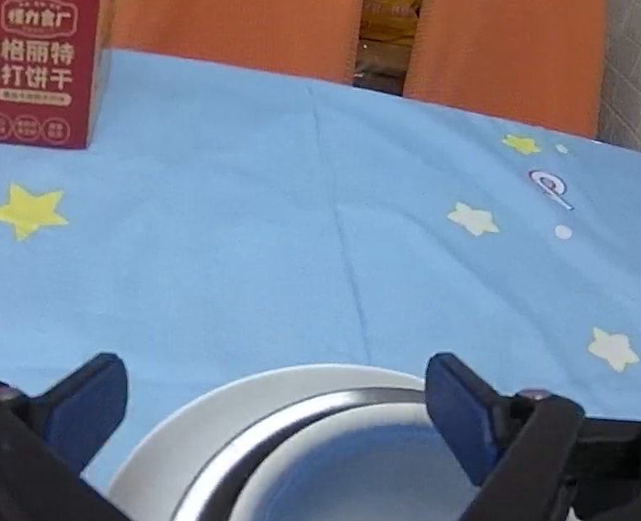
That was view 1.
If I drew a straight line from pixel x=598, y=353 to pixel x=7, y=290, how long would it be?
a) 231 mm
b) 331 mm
b
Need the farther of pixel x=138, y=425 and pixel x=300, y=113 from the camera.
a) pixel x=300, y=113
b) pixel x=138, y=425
a
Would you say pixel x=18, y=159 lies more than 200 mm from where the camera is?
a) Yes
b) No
a
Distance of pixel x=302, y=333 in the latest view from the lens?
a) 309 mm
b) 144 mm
a
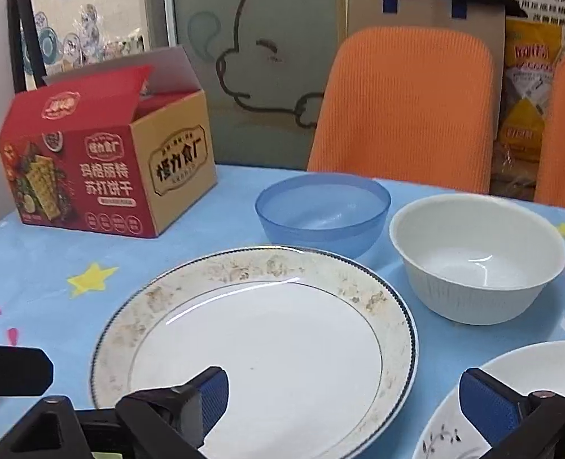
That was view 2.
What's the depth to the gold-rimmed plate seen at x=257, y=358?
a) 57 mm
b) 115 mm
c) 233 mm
c
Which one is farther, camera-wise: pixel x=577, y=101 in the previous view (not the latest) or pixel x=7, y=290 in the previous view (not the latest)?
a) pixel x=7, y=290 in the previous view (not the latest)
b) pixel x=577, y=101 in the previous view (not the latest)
b
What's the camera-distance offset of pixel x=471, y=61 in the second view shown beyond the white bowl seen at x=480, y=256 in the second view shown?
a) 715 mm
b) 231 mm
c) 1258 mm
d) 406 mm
d
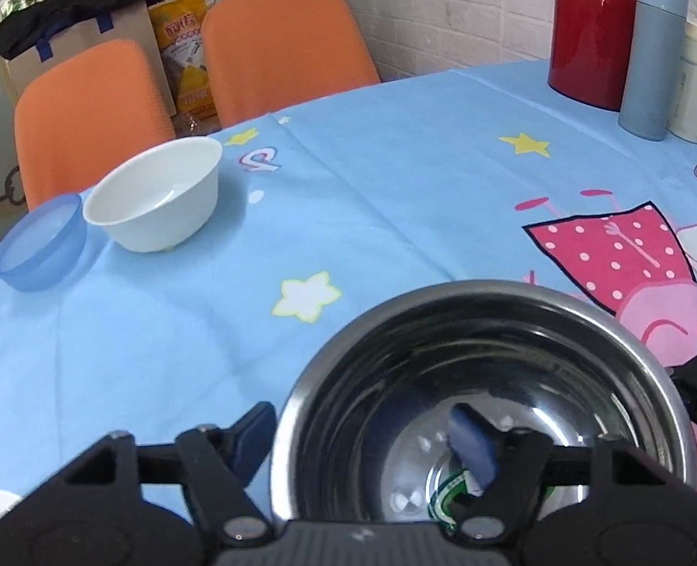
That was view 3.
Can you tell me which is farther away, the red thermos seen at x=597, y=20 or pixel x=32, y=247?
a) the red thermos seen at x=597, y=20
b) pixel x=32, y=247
a
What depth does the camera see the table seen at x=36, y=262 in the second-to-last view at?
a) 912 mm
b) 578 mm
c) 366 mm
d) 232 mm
c
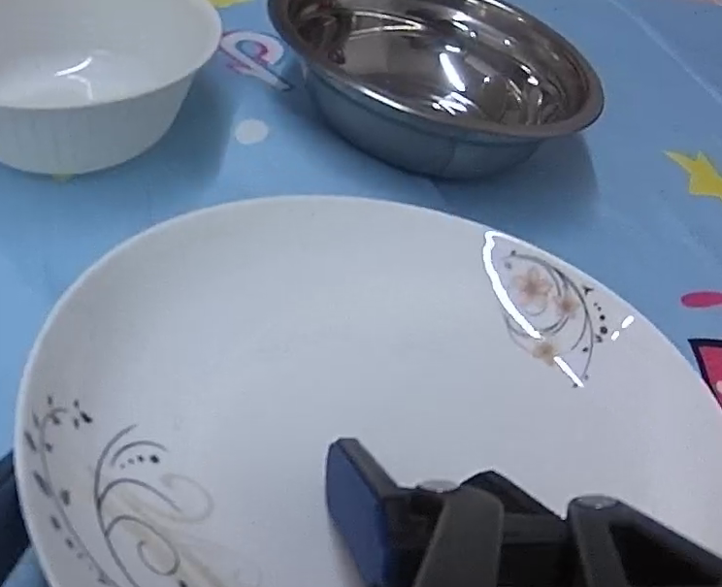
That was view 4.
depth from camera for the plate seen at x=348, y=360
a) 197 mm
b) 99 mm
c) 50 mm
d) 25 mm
a
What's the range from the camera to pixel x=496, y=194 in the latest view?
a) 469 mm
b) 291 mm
b
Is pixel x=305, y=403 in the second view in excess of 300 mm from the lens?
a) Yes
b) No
b
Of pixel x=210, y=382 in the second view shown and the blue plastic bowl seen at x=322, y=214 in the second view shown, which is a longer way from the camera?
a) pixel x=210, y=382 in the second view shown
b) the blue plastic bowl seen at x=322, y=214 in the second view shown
b
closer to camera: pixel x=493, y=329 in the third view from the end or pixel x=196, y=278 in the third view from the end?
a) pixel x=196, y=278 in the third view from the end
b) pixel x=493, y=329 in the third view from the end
b
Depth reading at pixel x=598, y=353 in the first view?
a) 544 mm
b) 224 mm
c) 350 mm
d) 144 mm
c
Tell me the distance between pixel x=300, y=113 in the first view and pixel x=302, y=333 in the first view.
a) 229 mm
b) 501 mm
a
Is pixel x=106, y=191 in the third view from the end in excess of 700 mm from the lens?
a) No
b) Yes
a
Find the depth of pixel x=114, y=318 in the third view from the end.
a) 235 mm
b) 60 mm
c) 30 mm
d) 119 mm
a
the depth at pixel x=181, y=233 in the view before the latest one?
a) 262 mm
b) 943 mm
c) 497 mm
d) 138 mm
a
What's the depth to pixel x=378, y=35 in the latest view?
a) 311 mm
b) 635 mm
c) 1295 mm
a
